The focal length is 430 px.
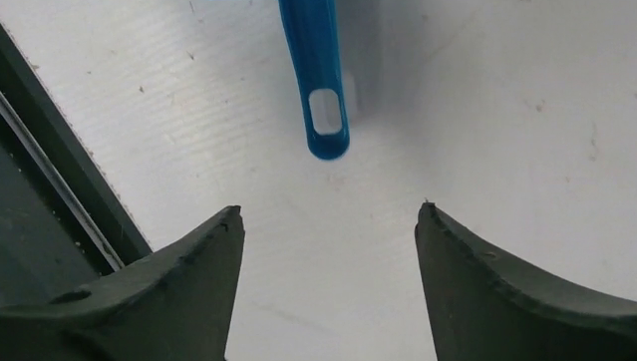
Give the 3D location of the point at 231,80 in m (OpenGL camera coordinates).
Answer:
(-0.040, 0.047, -0.197)

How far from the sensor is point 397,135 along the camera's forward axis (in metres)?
0.210

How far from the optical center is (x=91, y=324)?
57 millimetres

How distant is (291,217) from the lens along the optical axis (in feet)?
0.754

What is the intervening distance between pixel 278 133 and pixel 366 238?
7.6 cm

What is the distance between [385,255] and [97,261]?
16.3cm

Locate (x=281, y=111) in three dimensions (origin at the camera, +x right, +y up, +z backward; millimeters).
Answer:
(-18, 33, -204)

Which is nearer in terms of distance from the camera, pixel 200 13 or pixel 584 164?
pixel 200 13

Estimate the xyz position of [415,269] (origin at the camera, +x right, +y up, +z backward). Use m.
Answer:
(0.054, -0.050, -0.245)

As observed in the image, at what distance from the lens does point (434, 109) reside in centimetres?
20.4

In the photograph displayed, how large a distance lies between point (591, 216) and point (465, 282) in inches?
7.00

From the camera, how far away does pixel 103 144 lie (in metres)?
0.211

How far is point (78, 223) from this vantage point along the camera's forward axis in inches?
9.46

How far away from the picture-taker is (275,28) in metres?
0.187

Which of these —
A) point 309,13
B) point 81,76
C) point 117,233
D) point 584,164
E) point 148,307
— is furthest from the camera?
point 117,233

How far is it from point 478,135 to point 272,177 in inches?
4.14

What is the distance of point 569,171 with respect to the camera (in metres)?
0.219

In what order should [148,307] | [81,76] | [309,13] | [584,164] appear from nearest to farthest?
[148,307] < [309,13] < [81,76] < [584,164]

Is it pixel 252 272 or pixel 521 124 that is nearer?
pixel 521 124

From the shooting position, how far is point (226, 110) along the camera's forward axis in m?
0.204

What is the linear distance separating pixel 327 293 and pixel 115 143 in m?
0.140

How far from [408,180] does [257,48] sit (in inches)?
3.89

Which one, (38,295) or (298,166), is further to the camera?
(38,295)
